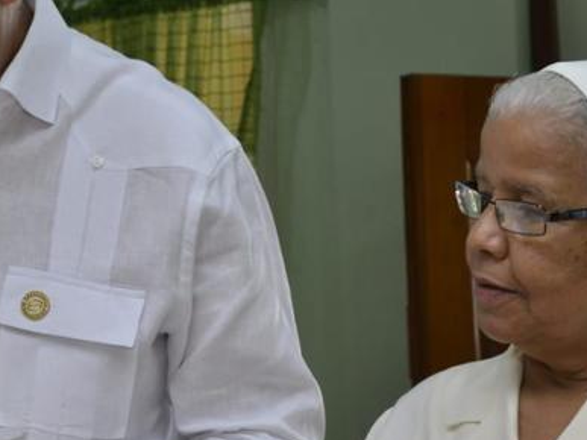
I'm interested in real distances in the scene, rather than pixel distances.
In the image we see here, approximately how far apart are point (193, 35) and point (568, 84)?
157 inches

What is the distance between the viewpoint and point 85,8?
593cm

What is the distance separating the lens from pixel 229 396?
1543 millimetres

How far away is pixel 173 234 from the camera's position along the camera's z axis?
1.56 metres

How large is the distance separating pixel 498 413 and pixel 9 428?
2.00ft

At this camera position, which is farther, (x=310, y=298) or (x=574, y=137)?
(x=310, y=298)

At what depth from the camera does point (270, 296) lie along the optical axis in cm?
158

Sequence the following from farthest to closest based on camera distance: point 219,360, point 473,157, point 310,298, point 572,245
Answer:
point 310,298 → point 473,157 → point 572,245 → point 219,360

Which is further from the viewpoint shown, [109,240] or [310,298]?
[310,298]

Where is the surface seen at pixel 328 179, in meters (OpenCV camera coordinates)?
(0.12, -0.14, 5.67)

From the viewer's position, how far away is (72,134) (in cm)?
161

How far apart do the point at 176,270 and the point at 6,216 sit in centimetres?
18

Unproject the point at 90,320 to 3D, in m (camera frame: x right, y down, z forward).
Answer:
(-0.19, 0.10, 1.53)

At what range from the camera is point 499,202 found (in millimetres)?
1856

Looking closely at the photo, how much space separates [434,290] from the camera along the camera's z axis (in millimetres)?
4699

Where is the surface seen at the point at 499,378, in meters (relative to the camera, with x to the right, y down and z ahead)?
(0.24, 0.18, 1.93)

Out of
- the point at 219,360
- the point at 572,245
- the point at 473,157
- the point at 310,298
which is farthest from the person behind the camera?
the point at 310,298

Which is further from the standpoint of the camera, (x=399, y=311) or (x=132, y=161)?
(x=399, y=311)

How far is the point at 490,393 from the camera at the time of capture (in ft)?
6.28

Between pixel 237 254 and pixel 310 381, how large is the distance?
0.46 ft

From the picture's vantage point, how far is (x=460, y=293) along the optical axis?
186 inches

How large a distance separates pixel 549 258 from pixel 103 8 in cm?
427

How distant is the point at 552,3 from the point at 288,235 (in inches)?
47.8
